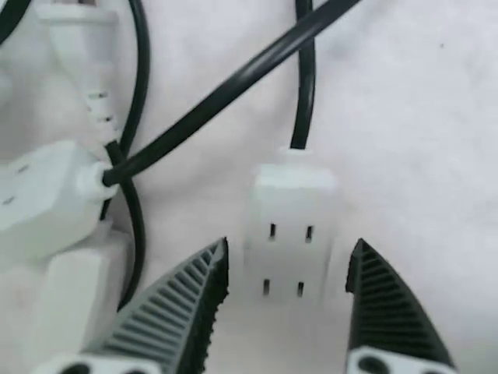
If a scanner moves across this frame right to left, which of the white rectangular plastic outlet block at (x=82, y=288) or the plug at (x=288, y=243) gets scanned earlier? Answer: the plug
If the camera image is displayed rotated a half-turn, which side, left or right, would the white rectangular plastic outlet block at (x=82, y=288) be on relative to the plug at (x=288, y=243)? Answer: right
